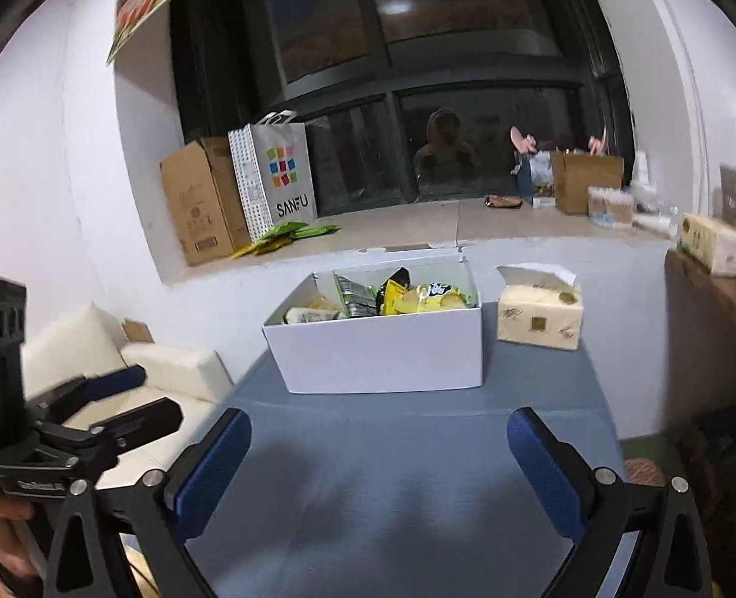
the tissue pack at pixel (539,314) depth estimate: 403 mm
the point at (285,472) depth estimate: 316 mm
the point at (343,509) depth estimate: 261 mm
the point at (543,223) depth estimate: 587 mm
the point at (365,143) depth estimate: 1057 mm
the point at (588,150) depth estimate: 795 mm
